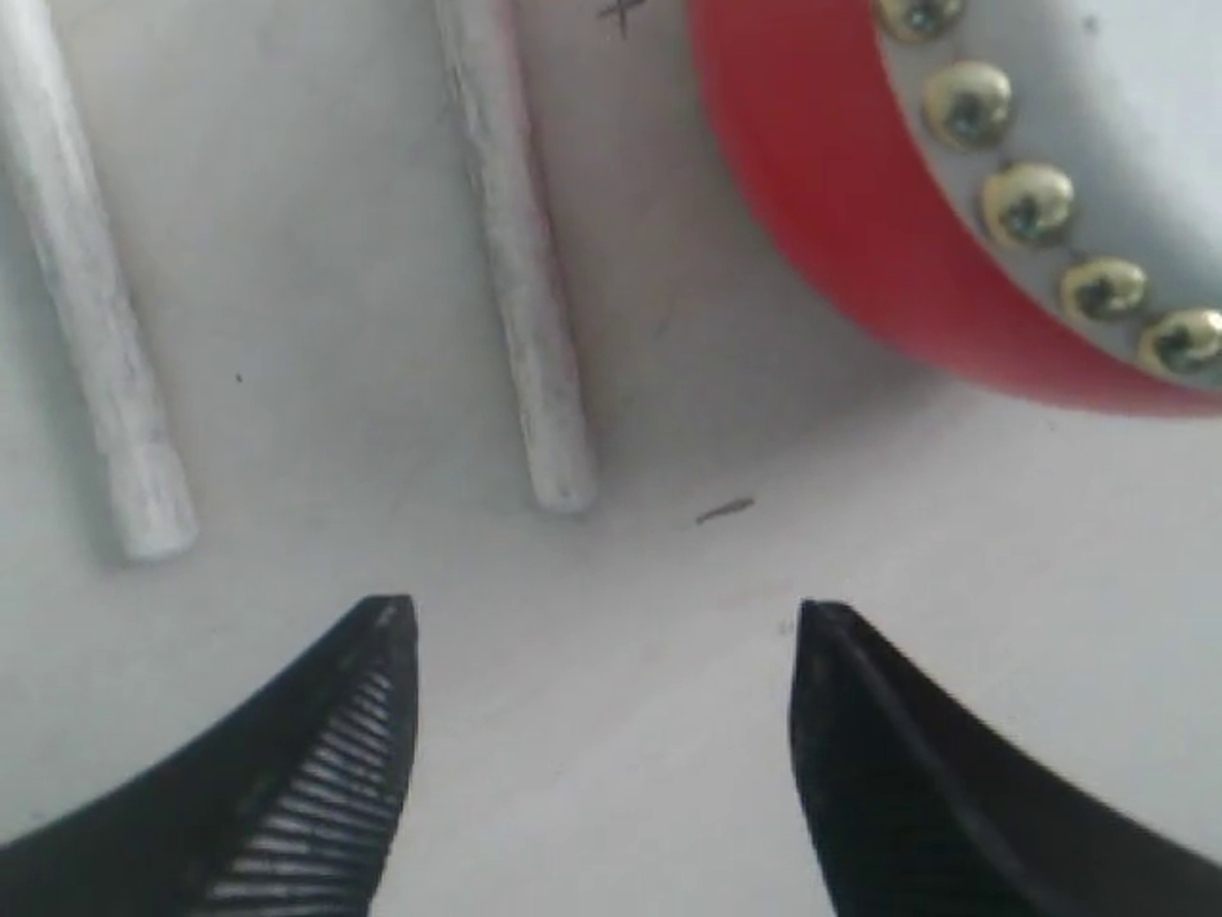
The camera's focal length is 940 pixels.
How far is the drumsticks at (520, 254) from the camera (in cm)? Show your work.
Physical size ≈ 1.4 cm
Edges: (489, 260), (555, 248)
Size in pixels = √((555 - 489)² + (260 - 248)²) = 67 px
Depth = focal length × physical size / size in pixels = 940 × 1.4 / 67 = 19.6 cm
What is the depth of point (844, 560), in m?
0.215
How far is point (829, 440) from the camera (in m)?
0.209
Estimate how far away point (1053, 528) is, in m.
0.220
